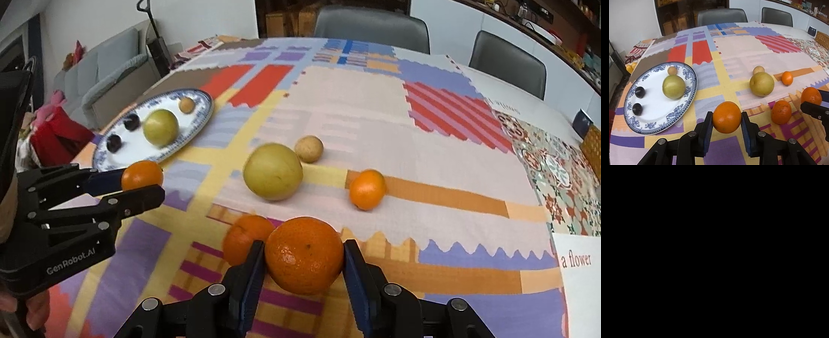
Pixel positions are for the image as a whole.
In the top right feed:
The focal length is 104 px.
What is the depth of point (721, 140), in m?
0.153
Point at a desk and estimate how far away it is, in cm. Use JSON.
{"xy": [745, 52], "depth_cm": 32.2}
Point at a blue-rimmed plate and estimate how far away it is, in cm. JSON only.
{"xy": [692, 81], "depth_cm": 22.2}
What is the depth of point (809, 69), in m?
0.275
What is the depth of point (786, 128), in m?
0.159
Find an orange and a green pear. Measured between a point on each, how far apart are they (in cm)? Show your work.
Orange: at (727, 117), depth ~ 9.5 cm
Green pear: at (674, 86), depth ~ 17.5 cm
Gap across the image ~ 10.2 cm
Depth gap = 17.5 - 9.5 = 8.0 cm
Straight-line distance = sqrt(gap across the image**2 + depth gap**2) = sqrt(10.2**2 + 8.0**2) = 13.0 cm
